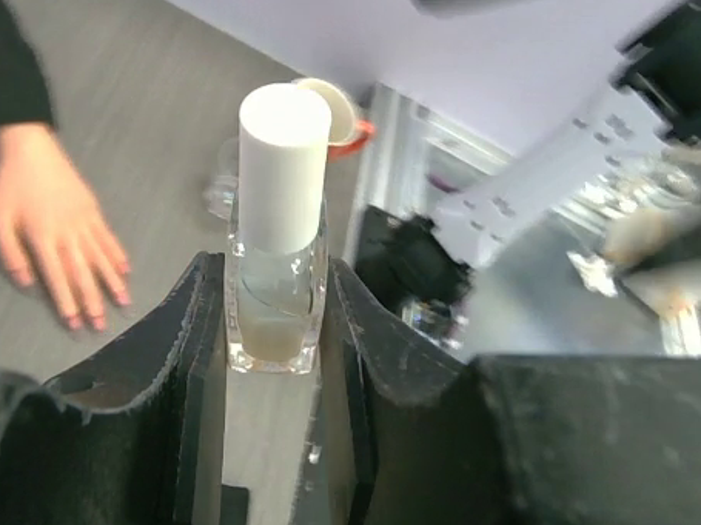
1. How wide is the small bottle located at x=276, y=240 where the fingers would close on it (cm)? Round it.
2cm, roughly.
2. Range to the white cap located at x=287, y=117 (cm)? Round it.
It's 10cm away.
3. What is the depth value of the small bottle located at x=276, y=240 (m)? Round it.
It's about 0.11m away.
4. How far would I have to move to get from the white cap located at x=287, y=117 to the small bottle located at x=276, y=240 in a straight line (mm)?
Somewhere around 24mm.
